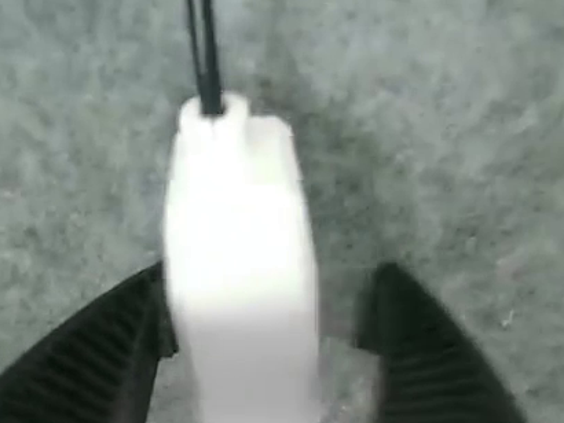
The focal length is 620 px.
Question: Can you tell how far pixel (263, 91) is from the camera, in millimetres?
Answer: 104 millimetres

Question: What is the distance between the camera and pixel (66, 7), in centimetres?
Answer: 9.5 centimetres

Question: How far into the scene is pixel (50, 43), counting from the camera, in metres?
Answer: 0.098 metres

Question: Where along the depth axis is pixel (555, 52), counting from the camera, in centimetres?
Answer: 10.4 centimetres

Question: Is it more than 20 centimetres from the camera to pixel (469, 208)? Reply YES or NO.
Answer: NO

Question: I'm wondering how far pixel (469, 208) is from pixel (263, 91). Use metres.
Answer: 0.044 metres

